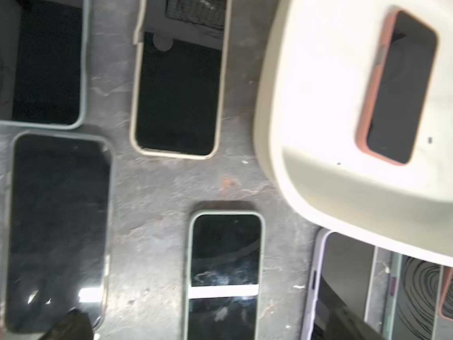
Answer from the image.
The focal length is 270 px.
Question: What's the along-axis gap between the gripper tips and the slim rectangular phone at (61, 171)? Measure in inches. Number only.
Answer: 4.8

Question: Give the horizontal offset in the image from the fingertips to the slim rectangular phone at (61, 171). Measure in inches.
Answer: 4.5 to the left

